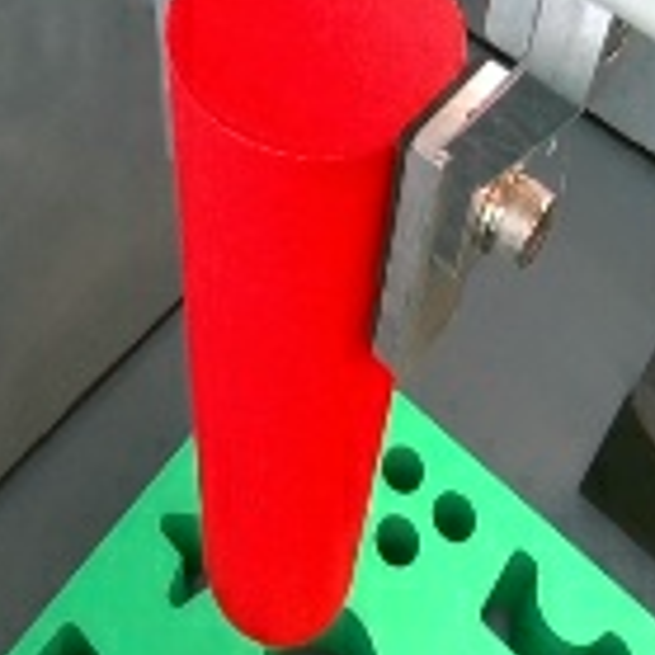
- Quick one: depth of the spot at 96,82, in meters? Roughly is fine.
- 0.44 meters
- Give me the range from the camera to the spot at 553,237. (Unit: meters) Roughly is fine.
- 0.55 meters
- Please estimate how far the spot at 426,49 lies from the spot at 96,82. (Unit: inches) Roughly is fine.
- 14 inches
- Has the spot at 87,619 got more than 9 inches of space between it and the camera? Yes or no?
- yes
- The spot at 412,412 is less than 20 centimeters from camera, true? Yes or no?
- no
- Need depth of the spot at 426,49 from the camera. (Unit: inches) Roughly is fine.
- 5 inches
